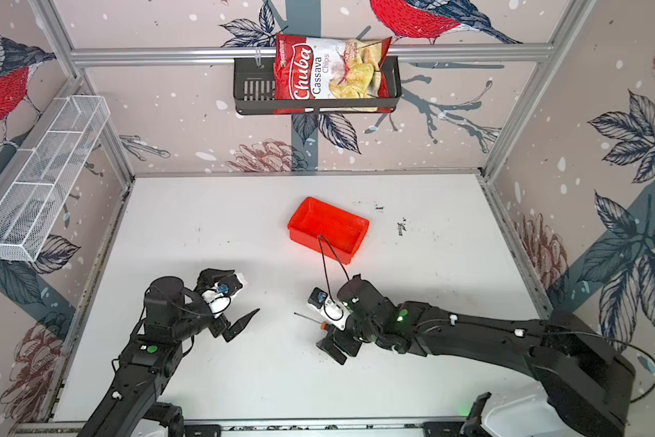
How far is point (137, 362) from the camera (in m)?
0.592
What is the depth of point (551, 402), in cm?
46.1
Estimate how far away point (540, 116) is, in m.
1.025
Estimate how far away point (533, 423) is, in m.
0.546
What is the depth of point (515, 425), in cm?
58.1
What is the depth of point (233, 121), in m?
1.132
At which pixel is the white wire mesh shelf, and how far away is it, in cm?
(54, 162), 82.9 cm
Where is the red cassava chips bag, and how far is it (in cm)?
(307, 66), 89.0 cm
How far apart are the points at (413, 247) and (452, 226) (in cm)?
14.5
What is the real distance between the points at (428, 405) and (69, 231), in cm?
94.7
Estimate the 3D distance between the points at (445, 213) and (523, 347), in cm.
70.0
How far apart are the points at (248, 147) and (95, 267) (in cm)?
57.0
